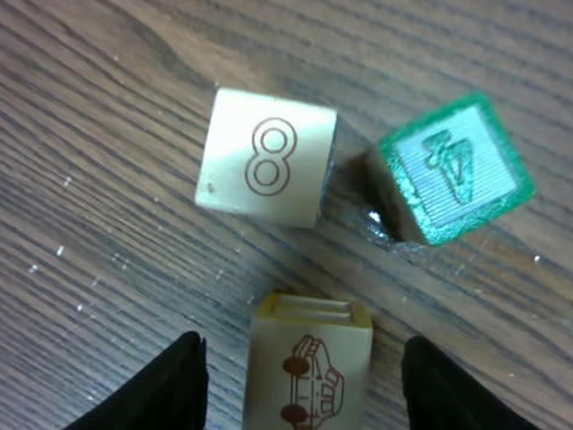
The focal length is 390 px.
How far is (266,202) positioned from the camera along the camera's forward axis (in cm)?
9.4

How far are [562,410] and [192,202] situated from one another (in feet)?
0.440

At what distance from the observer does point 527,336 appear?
0.380ft

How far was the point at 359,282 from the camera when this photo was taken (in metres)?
0.122

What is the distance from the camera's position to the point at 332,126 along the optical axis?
93mm

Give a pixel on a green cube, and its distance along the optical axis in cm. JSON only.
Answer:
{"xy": [454, 170], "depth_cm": 9.0}

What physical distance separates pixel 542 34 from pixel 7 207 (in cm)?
18.3

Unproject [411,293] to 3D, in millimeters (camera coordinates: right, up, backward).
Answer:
(40, -25, -120)

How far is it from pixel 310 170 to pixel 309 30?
0.191ft

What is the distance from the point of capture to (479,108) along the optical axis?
0.293ft

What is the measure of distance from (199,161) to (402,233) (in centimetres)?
6.8

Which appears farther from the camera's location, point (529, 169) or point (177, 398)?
point (529, 169)

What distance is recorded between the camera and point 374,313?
12.1cm

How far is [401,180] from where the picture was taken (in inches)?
3.58

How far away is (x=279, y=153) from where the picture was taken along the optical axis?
3.69 inches

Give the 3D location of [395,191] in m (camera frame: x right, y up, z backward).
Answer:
(0.028, 0.006, -0.096)

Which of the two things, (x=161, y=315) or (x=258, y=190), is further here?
(x=161, y=315)
